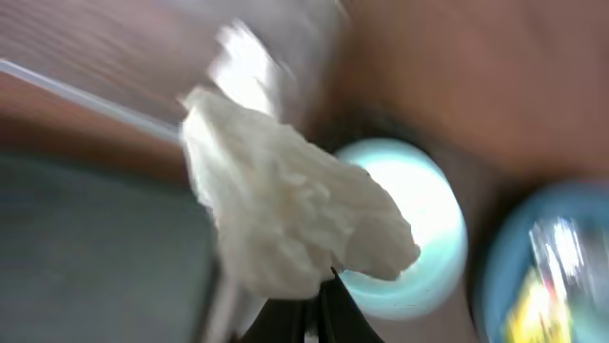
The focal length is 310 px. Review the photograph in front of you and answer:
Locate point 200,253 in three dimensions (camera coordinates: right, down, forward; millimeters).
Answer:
(-91, 70, 265)

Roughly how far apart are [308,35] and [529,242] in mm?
292

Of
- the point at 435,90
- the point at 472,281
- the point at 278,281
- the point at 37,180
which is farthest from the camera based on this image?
the point at 435,90

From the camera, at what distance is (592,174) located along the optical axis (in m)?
0.322

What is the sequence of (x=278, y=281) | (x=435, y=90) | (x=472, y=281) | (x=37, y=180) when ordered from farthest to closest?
(x=435, y=90)
(x=472, y=281)
(x=37, y=180)
(x=278, y=281)

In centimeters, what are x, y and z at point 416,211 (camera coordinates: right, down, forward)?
(9.6, 3.4, 27.0)

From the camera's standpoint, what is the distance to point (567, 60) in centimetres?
33.5

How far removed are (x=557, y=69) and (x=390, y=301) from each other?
31.1 centimetres

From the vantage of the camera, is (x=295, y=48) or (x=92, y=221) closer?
(x=92, y=221)

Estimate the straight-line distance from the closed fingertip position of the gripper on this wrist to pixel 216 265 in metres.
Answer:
0.192

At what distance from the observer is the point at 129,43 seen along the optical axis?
280 mm

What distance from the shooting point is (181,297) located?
0.258 metres

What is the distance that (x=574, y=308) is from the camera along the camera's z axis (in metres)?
0.284

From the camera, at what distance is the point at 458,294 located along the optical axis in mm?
286

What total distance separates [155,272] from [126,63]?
187 mm

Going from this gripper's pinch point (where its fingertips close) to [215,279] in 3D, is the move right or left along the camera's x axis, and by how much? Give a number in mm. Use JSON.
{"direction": "left", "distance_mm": 77}

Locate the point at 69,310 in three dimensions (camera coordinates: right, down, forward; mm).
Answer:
(-192, 112, 247)

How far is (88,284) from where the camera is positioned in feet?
0.825

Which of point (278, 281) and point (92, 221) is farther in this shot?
point (92, 221)

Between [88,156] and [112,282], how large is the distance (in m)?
0.109

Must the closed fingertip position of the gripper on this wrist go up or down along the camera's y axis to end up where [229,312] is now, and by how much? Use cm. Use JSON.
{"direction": "down", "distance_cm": 8.6}

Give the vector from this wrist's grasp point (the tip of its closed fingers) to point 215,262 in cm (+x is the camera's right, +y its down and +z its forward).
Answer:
(-7.7, 4.4, 17.0)

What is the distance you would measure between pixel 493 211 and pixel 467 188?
3.4cm

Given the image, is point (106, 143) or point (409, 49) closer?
point (106, 143)

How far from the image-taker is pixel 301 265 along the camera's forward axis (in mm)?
79

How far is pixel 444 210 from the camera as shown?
25.8 centimetres

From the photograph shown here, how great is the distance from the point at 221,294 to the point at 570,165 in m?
0.371
